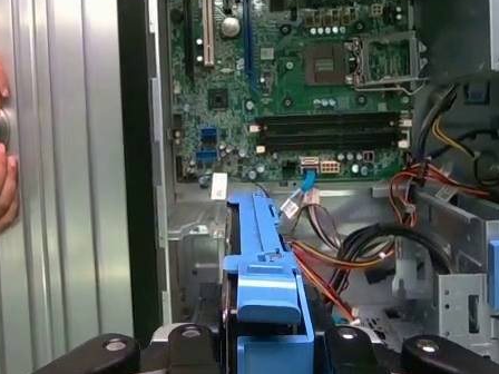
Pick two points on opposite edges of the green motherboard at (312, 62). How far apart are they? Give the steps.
Real size: about 24.7 cm
Endpoints: (172, 65), (419, 61)
Size in pixels = sqrt((419 - 172)^2 + (65 - 61)^2) = 247 px
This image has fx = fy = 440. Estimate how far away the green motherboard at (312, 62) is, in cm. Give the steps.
Distance = focal length * real size / size in pixels = 440 * 24.7 / 247 = 44.0 cm
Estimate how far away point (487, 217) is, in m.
0.39
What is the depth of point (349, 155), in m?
0.44
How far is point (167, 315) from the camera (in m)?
0.32
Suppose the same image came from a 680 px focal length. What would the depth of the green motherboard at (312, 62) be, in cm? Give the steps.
Distance = focal length * real size / size in pixels = 680 * 24.7 / 247 = 68.0 cm
